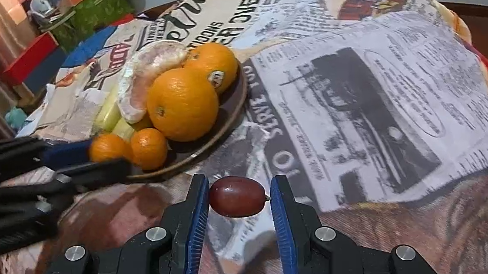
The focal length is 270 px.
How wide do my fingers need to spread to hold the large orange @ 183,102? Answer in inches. 2.5
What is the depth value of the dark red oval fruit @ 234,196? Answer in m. 0.119
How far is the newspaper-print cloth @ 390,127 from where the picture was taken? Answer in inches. 8.2
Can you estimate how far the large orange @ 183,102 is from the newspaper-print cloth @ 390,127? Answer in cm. 17.9
